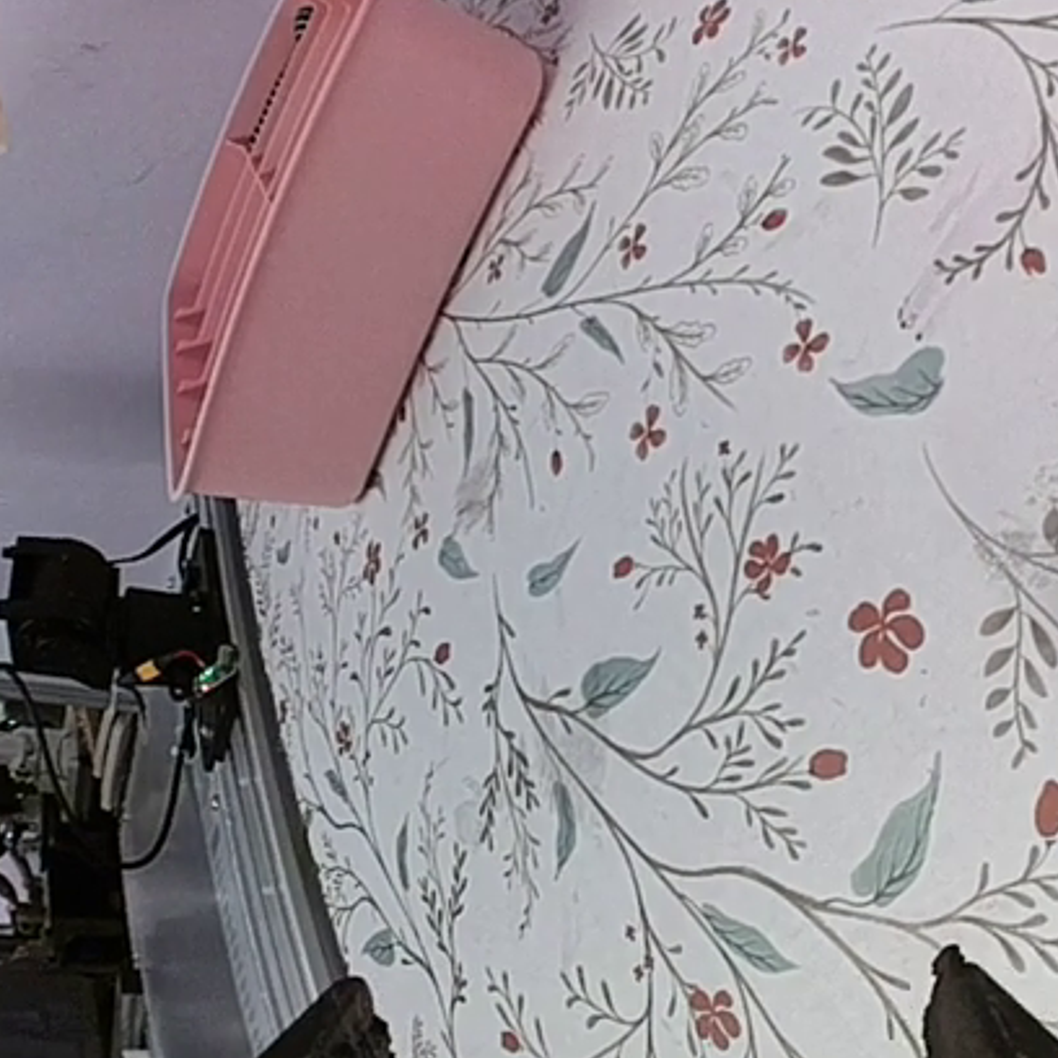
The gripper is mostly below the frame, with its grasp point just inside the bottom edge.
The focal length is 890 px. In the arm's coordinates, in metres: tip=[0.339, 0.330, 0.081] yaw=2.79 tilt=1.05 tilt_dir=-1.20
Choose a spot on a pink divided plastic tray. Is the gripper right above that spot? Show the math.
Pink divided plastic tray: at (385, 107)
Going straight down, the gripper lands at: (974, 930)
Offset right in the image: about -0.152 m
Offset up in the image: about 0.263 m
Image right, in the arm's axes = (cos(yaw), sin(yaw)) = (cos(2.79), sin(2.79)) = (-0.939, 0.344)
Image up, in the arm's axes = (-sin(yaw), cos(yaw)) = (-0.344, -0.939)
Move = offset right * image right + offset up * image up = -0.152 * (-0.939, 0.344) + 0.263 * (-0.344, -0.939) = (0.052, -0.299) m
Target = tip + move = (0.339, 0.330) + (0.052, -0.299) = (0.391, 0.031) m
Length of the move = sqrt(0.052^2 + (-0.299)^2) = 0.303 m
Lined up (within 0.02 m)? 0.303 >= 0.02, so no
